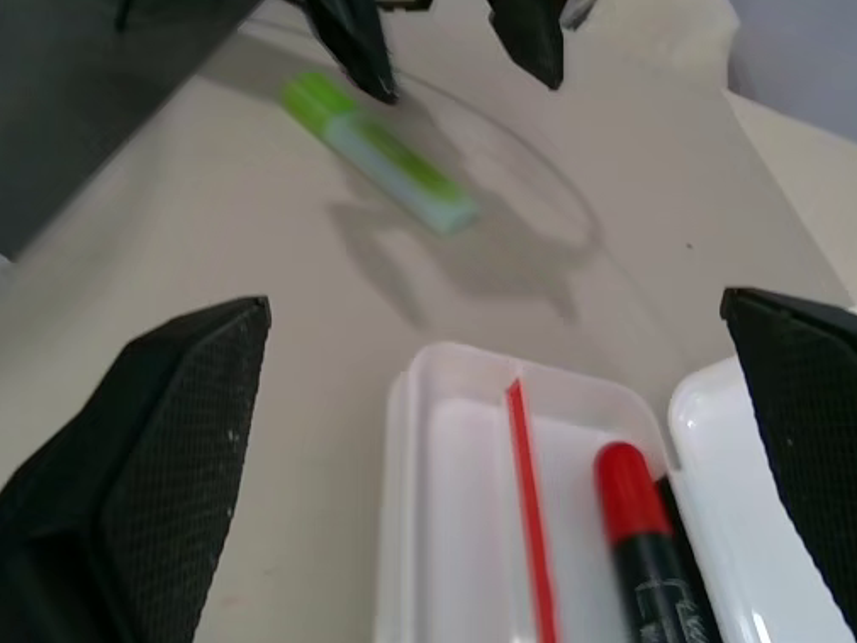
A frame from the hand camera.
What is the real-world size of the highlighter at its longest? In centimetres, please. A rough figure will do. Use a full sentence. The object referred to as the highlighter is roughly 11cm long.
